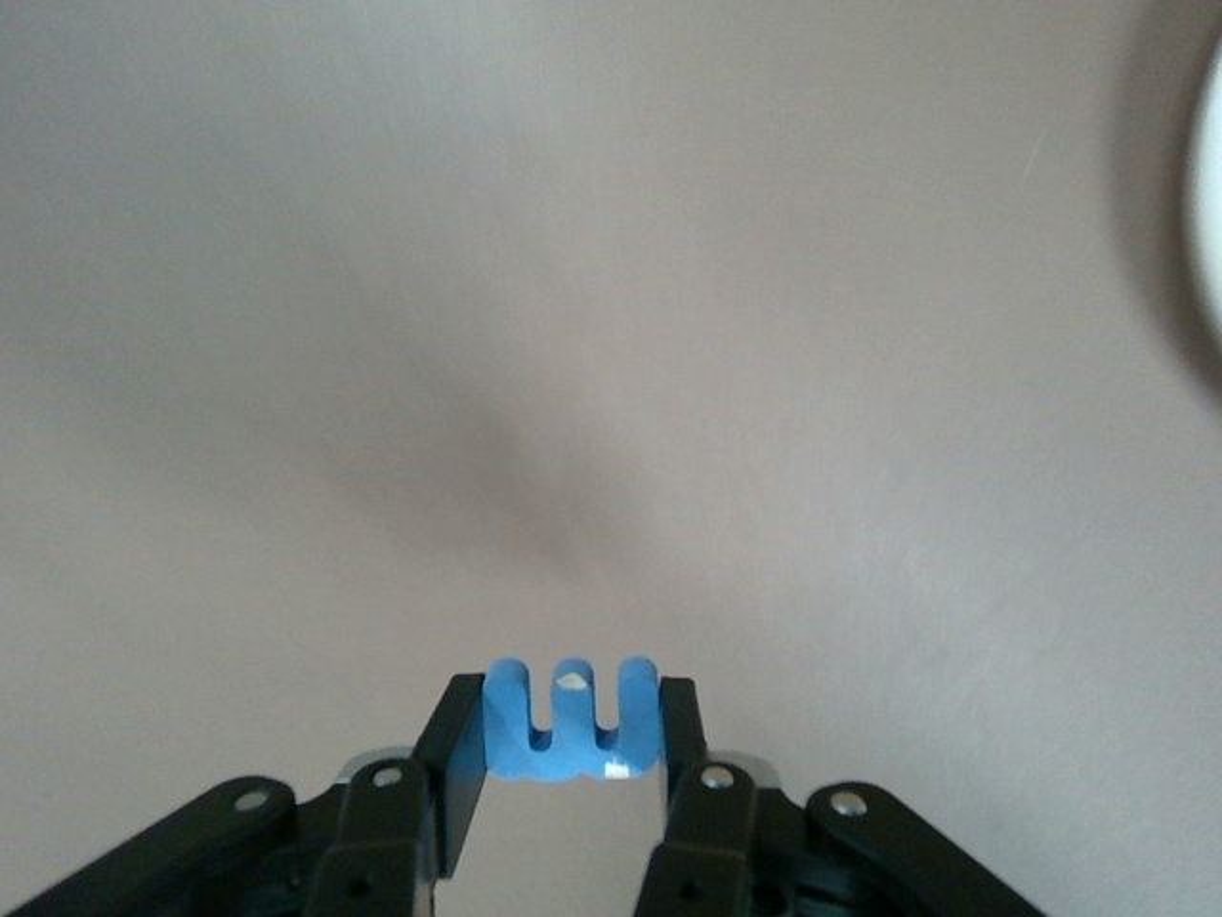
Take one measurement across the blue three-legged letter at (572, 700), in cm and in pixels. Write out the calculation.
True span: about 2.4 cm
Opposite edges: (571, 658), (575, 778)
Apparent span = sqrt((575 - 571)^2 + (778 - 658)^2) = 120 px
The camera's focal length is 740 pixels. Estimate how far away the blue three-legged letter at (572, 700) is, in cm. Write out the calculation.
Distance from the camera = focal length * true span / apparent span = 740 * 2.4 / 120 = 14.8 cm
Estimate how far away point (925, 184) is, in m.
0.214
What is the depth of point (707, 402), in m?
0.224
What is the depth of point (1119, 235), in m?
0.216
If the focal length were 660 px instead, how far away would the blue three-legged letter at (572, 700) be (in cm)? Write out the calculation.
Distance from the camera = focal length * true span / apparent span = 660 * 2.4 / 120 = 13.2 cm
